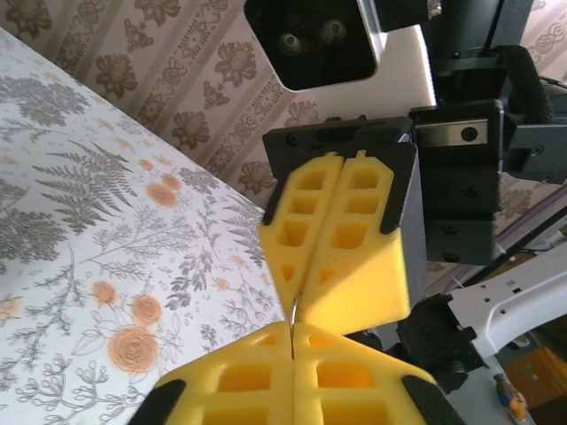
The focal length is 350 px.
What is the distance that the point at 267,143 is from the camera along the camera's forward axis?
0.166 meters

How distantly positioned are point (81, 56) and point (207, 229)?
0.357 metres

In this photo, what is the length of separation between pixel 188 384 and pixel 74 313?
25.4 cm

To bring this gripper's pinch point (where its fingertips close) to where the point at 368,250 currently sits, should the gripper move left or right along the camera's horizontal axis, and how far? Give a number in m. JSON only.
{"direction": "right", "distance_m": 0.022}

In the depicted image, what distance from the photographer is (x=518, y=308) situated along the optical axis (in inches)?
13.79

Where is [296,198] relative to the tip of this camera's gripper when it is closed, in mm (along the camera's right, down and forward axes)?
(2, -40, 33)

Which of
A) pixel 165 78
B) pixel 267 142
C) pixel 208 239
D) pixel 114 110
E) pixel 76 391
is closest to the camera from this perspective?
pixel 267 142

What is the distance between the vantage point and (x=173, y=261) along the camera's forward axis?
0.374 metres

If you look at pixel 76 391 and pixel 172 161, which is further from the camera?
pixel 172 161

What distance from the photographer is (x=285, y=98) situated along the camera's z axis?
0.567 metres

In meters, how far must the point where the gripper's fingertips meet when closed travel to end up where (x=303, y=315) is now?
0.007

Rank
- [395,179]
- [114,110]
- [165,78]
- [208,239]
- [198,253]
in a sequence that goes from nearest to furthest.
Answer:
1. [395,179]
2. [198,253]
3. [208,239]
4. [114,110]
5. [165,78]

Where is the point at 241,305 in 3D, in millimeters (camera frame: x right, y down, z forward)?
(-52, 107, 397)

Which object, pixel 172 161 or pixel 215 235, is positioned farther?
pixel 172 161

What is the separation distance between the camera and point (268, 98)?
56.7cm

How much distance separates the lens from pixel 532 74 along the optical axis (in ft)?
0.541

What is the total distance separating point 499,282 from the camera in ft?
1.234

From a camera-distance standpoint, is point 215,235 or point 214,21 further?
point 214,21

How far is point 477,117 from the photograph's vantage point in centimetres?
13.1

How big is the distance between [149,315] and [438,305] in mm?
309

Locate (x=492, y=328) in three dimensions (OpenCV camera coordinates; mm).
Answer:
(215, 120, 357)

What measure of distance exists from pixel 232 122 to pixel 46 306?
409 mm

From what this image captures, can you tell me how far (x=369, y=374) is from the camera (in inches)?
2.65

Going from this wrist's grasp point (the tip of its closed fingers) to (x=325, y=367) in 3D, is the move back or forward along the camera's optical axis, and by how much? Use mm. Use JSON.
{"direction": "back", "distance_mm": 23}

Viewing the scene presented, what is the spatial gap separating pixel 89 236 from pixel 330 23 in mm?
301

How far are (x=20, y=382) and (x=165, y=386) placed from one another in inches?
8.74

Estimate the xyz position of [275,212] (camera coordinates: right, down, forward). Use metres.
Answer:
(-0.004, 0.000, 0.127)
